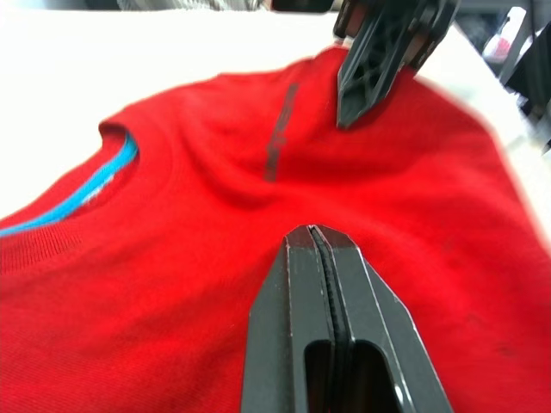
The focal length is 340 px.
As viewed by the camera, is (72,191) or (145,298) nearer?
(145,298)

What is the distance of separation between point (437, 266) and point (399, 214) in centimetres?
2.6

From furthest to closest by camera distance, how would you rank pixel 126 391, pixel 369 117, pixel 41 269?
pixel 369 117 > pixel 41 269 > pixel 126 391

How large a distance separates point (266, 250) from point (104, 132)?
0.136 meters

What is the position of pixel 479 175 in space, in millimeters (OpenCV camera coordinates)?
(82, -12, 133)

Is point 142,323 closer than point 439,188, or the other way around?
point 142,323

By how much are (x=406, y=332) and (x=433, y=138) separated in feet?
0.370

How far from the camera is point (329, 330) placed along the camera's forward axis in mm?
58

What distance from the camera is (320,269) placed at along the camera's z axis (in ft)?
0.228

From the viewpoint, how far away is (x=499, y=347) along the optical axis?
0.083m

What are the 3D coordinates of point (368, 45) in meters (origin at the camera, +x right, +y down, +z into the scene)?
(0.048, -0.079, 0.168)

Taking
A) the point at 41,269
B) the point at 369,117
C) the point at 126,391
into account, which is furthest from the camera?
the point at 369,117

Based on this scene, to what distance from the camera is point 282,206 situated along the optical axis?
126 millimetres

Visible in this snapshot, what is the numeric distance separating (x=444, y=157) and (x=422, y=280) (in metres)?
0.070

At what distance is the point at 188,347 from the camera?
3.40 inches

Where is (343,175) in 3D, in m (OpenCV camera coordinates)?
(0.029, -0.012, 0.142)

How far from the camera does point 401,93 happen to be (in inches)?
6.34

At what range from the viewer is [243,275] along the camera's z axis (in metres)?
0.101

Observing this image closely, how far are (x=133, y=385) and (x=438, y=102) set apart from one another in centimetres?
16.1

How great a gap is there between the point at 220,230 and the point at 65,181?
102 millimetres

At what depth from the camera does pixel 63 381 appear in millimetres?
82

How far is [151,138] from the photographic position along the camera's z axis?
17.4 cm
